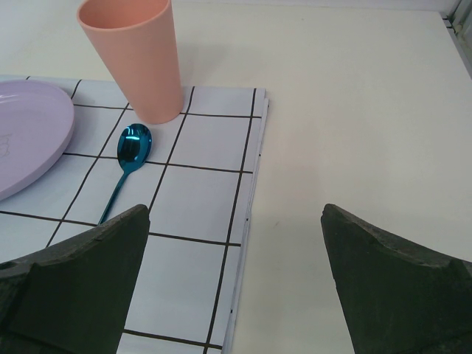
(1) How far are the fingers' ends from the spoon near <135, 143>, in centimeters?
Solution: 19.7
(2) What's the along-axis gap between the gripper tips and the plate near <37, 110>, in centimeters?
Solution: 22.1
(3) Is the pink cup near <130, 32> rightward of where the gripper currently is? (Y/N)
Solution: N
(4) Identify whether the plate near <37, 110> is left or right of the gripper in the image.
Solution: left
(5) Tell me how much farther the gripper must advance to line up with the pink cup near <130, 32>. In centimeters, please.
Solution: 17.3
